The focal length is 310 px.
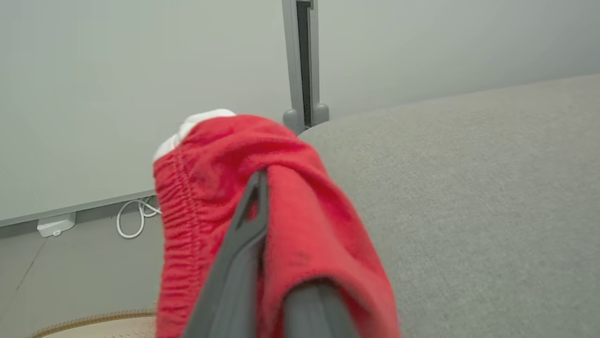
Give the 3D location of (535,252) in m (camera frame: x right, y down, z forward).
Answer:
(0.194, 0.069, 0.268)

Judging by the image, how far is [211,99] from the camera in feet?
2.35

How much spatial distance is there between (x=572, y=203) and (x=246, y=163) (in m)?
0.35

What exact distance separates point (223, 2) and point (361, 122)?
1.249 feet

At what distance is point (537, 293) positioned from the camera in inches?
9.54

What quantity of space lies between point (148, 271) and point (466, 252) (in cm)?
67.7

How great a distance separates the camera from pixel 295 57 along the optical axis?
0.71 m

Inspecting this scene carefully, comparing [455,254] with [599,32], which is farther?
[599,32]

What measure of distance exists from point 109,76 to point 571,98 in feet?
2.72

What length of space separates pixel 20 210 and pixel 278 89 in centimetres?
75.5

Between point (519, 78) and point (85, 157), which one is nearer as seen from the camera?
point (85, 157)

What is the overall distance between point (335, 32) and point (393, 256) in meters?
0.56

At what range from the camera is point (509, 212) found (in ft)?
0.99

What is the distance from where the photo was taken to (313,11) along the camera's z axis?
2.160 ft

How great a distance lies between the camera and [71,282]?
27.06 inches

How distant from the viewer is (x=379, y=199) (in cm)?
34.2

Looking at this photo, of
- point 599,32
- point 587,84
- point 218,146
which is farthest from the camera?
point 599,32

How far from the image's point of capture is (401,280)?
26.8cm

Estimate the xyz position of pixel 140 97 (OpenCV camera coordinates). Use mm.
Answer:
(-361, -162, 671)

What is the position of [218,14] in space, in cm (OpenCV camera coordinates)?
(-16.8, -31.6, 61.9)

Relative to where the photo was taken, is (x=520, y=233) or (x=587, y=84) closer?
(x=520, y=233)

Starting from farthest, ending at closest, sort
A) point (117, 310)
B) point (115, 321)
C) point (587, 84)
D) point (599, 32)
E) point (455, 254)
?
point (599, 32), point (117, 310), point (587, 84), point (115, 321), point (455, 254)

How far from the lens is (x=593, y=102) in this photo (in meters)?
0.46
